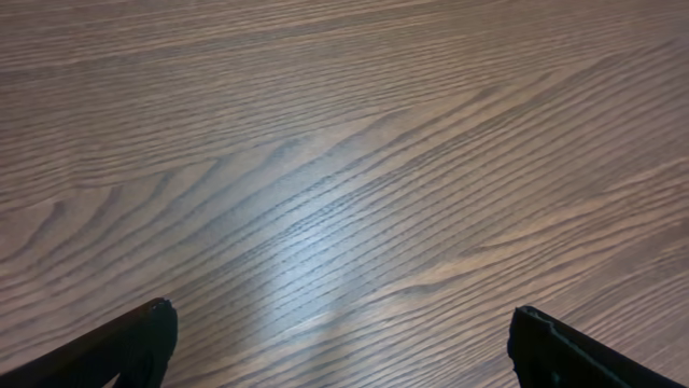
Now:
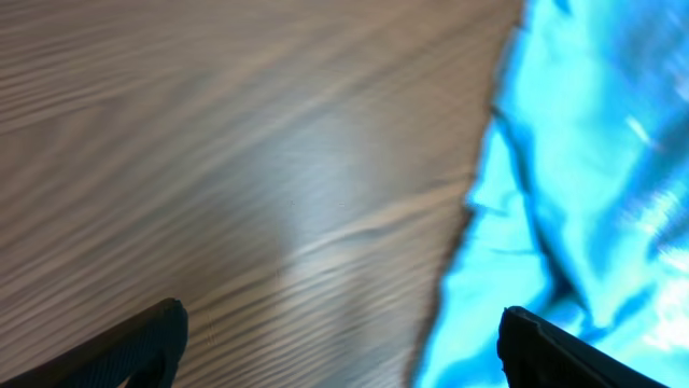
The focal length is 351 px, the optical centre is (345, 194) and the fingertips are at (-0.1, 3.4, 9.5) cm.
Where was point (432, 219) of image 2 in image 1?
[476, 280]
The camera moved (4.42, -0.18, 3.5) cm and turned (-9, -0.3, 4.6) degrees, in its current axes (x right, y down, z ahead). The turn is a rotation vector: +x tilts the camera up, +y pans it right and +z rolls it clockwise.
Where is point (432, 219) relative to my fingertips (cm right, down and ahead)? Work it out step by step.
In image 1: (476, 280)
Lens distortion: small
Corrected for the turn = (476, 280) rotated by (9, 0.3, -4.6) degrees = (479, 213)
Shift in x = 479 - 432 = 47 px
Pixels from centre = 479 - 345 = 134 px
Depth = (focal length * move right - pixels from centre * move ahead) / shift = (351 * 4.42 - 134 * 3.5) / 47 = (1551.42 - 469) / 47 = 1082.42 / 47 = 23.0 cm
Right of the camera = (x - centre x) * depth / focal length = (432 - 345) * 23.0 / 351 = 5.7 cm
Down from the camera = (y - centre y) * depth / focal length = (219 - 194) * 23.0 / 351 = 1.6 cm
From the fingertips = (right, down, depth) - fingertips = (5.7, 1.6, 23.0) - (-0.1, 3.4, 9.5) = (5.8, -1.8, 13.5) cm
Is that point where the fingertips would close? no
